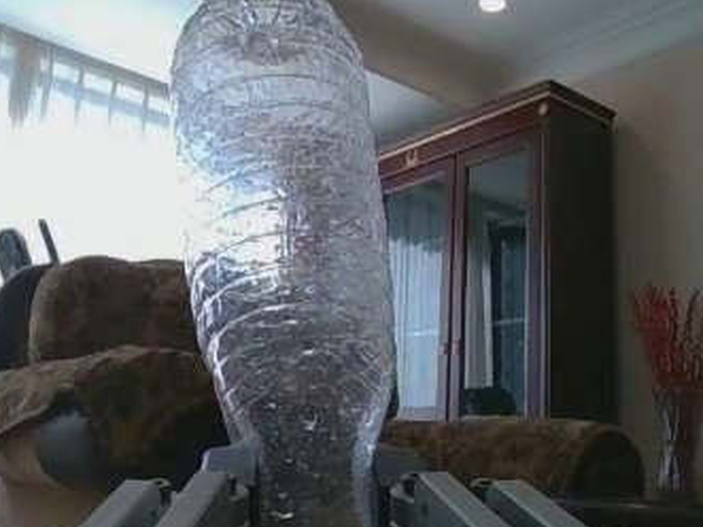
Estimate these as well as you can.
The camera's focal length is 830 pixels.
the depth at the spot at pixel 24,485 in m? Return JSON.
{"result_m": 1.34}

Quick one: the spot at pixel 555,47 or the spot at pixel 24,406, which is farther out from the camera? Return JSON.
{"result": "spot at pixel 555,47"}

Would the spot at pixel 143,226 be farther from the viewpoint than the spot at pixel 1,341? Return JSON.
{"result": true}

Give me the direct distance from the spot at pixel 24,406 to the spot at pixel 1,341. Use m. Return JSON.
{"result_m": 0.62}

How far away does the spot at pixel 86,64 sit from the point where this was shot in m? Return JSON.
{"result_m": 3.84}

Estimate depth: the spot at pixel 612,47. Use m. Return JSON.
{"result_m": 3.59}

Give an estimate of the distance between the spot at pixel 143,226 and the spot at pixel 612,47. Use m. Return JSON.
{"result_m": 2.23}

